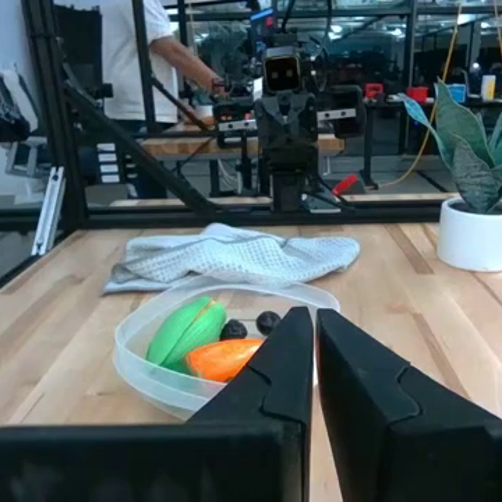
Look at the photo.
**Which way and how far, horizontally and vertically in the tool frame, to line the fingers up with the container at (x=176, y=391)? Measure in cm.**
8 centimeters to the left and 14 centimeters down

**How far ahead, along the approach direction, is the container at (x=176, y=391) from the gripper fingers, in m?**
0.16 meters

